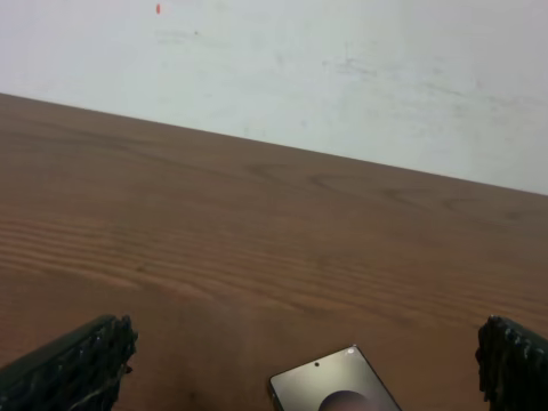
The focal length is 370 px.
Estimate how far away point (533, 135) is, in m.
0.625
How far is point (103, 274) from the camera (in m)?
0.316
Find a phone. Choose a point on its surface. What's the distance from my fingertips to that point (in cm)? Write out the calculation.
Where the fingertips would meet: at (303, 337), depth ≈ 9.5 cm
Phone: at (335, 384), depth ≈ 26.2 cm
Forward = object depth − fingertip depth = 26.2 − 9.5 = 16.7 cm
Right of the fingertips ≈ 2.1 cm
Down from the fingertips ≈ 9.3 cm
Straight-line distance = √(forward² + right² + down²) = √(16.7² + 2.1² + 9.3²) = 19.2 cm
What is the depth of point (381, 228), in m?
0.466
